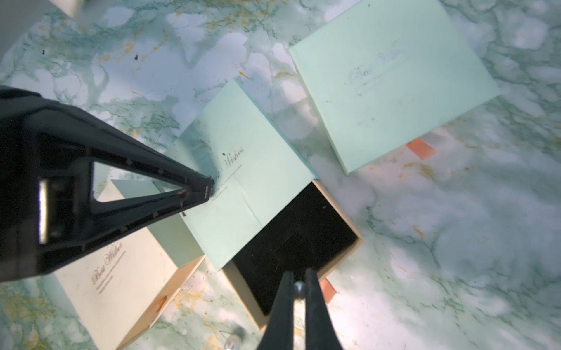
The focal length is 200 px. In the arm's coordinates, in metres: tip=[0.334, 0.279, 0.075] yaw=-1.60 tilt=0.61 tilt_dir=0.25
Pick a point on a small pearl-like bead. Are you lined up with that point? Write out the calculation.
Small pearl-like bead: at (299, 286)
Where the gripper would land, going straight down: (302, 260)
Gap right in the picture ≈ 0.004 m
Gap up in the picture ≈ 0.003 m
Picture right, in the arm's axes = (cos(yaw), sin(yaw)) = (cos(-1.60), sin(-1.60)) = (-0.029, -1.000)
Picture up, in the arm's axes = (-sin(yaw), cos(yaw)) = (1.000, -0.029)
Move = gap right × picture right + gap up × picture up = 0.004 × (-0.029, -1.000) + 0.003 × (1.000, -0.029) = (0.003, -0.004) m
New position = tip + move = (0.334, 0.279) + (0.003, -0.004) = (0.337, 0.275) m
Distance to move = √(0.003² + (-0.004)²) = 0.005 m
Lined up (within 0.02 m)? 0.005 < 0.02, so yes
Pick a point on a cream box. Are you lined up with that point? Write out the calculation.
Cream box: at (122, 278)
Where the gripper would land, going straight down: (302, 260)
Gap right in the picture ≈ -0.141 m
Gap up in the picture ≈ -0.020 m
Picture right, in the arm's axes = (cos(yaw), sin(yaw)) = (cos(-1.60), sin(-1.60)) = (-0.029, -1.000)
Picture up, in the arm's axes = (-sin(yaw), cos(yaw)) = (1.000, -0.029)
Move = gap right × picture right + gap up × picture up = -0.141 × (-0.029, -1.000) + (-0.020) × (1.000, -0.029) = (-0.016, 0.142) m
New position = tip + move = (0.334, 0.279) + (-0.016, 0.142) = (0.318, 0.421) m
Distance to move = √((-0.016)² + 0.142²) = 0.143 m
Lined up (within 0.02 m)? 0.143 ≥ 0.02, so no
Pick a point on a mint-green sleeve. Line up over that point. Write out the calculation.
Mint-green sleeve: at (243, 169)
Where the gripper would land, going straight down: (302, 260)
Gap right in the picture ≈ -0.040 m
Gap up in the picture ≈ 0.057 m
Picture right, in the arm's axes = (cos(yaw), sin(yaw)) = (cos(-1.60), sin(-1.60)) = (-0.029, -1.000)
Picture up, in the arm's axes = (-sin(yaw), cos(yaw)) = (1.000, -0.029)
Move = gap right × picture right + gap up × picture up = -0.040 × (-0.029, -1.000) + 0.057 × (1.000, -0.029) = (0.058, 0.038) m
New position = tip + move = (0.334, 0.279) + (0.058, 0.038) = (0.392, 0.317) m
Distance to move = √(0.058² + 0.038²) = 0.069 m
Lined up to begin with (within 0.02 m)? 0.069 ≥ 0.02, so no
